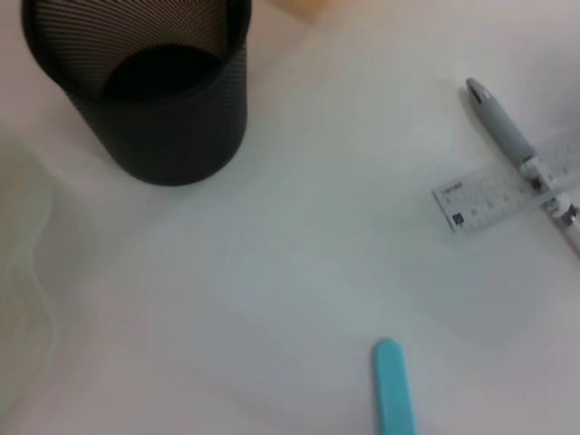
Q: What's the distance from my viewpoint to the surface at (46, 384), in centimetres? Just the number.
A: 26.9
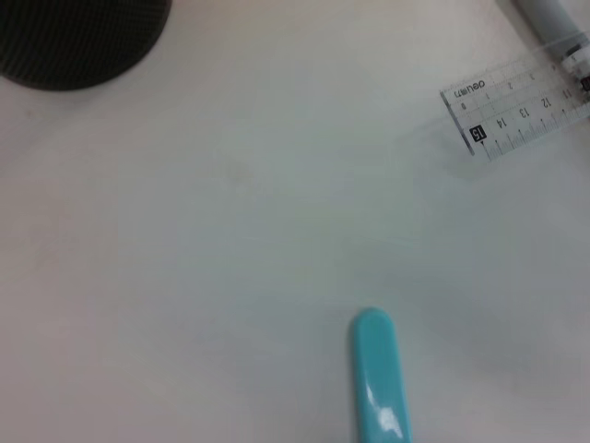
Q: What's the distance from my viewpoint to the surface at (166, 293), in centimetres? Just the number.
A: 19.9
